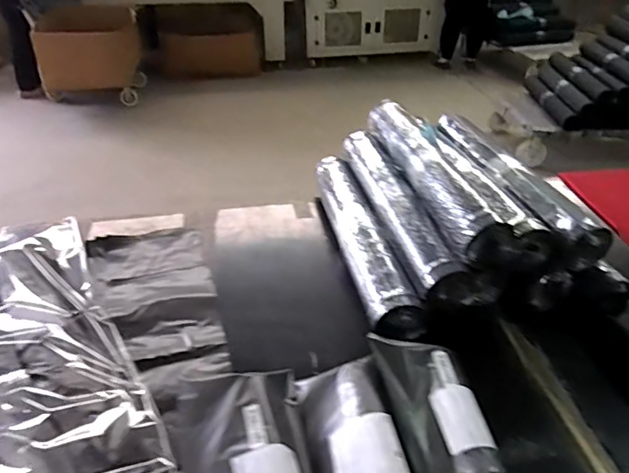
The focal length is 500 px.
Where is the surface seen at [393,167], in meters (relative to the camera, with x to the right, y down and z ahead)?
(0.177, -0.153, 1.112)

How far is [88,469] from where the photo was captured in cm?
61.0

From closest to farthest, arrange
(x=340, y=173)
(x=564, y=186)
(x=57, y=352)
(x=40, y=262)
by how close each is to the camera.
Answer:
(x=57, y=352), (x=40, y=262), (x=340, y=173), (x=564, y=186)

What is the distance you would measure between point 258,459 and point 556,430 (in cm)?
44.7

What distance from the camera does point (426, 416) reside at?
70.5cm

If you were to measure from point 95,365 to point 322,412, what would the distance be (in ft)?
1.120

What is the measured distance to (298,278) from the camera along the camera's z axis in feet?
3.366

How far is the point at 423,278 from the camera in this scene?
0.865 metres

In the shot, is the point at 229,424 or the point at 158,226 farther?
the point at 158,226

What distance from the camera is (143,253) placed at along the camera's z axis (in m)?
1.091

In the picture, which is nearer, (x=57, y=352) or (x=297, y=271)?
(x=57, y=352)

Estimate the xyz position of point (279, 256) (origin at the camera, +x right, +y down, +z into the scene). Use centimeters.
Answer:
(-7.7, 4.2, 108.0)

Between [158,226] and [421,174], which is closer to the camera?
[421,174]

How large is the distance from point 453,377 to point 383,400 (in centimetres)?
11.8

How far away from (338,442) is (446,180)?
1.692 ft

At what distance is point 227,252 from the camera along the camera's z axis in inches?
43.10

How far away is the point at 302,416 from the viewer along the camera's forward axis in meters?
0.750

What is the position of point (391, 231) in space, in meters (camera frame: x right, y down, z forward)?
(0.156, -0.010, 1.000)

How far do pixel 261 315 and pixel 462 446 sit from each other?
0.431 meters

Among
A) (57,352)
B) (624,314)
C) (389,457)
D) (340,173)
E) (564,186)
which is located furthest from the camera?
(564,186)

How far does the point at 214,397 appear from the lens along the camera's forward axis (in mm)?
726

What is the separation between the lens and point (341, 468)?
0.653m

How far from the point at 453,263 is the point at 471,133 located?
1.454 ft
